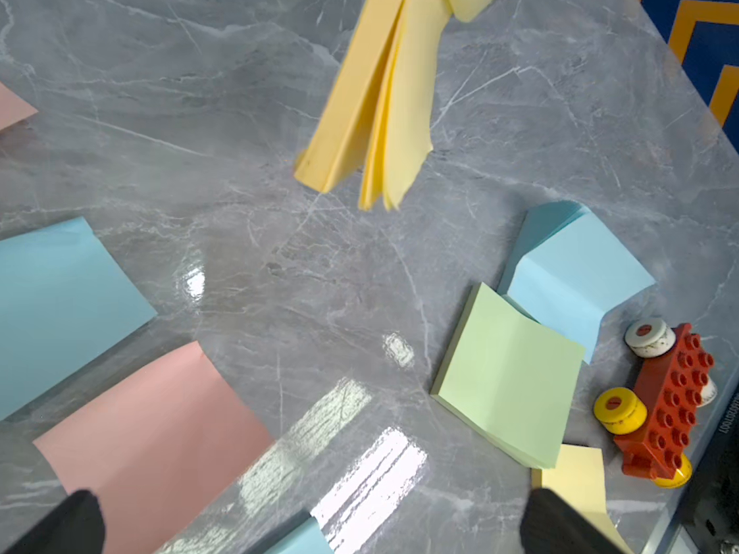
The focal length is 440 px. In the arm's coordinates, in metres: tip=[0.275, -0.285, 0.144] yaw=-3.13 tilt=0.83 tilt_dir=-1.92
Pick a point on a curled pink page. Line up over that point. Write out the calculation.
Curled pink page: pixel (156, 450)
Where the gripper would land: (227, 461)
Offset right in the image ≈ -0.029 m
Offset up in the image ≈ 0.003 m
Image right, in the arm's axes = (cos(yaw), sin(yaw)) = (cos(-3.13), sin(-3.13)) = (-1.000, -0.012)
Image up, in the arm's axes = (-sin(yaw), cos(yaw)) = (0.012, -1.000)
Move = offset right × image right + offset up × image up = -0.029 × (-1.000, -0.012) + 0.003 × (0.012, -1.000) = (0.029, -0.003) m
New position = tip + move = (0.275, -0.285) + (0.029, -0.003) = (0.304, -0.288) m
Length of the move = √(0.029² + (-0.003)²) = 0.029 m
Lined up before moving (within 0.02 m)? 0.029 ≥ 0.02, so no
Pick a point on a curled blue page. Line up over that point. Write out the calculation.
Curled blue page: pixel (24, 314)
Where the gripper would land: (227, 461)
Offset right in the image ≈ -0.087 m
Offset up in the image ≈ 0.057 m
Image right, in the arm's axes = (cos(yaw), sin(yaw)) = (cos(-3.13), sin(-3.13)) = (-1.000, -0.012)
Image up, in the arm's axes = (-sin(yaw), cos(yaw)) = (0.012, -1.000)
Move = offset right × image right + offset up × image up = -0.087 × (-1.000, -0.012) + 0.057 × (0.012, -1.000) = (0.088, -0.056) m
New position = tip + move = (0.275, -0.285) + (0.088, -0.056) = (0.363, -0.341) m
Length of the move = √(0.088² + (-0.056)²) = 0.104 m
Lined up before moving (within 0.02 m)? 0.104 ≥ 0.02, so no
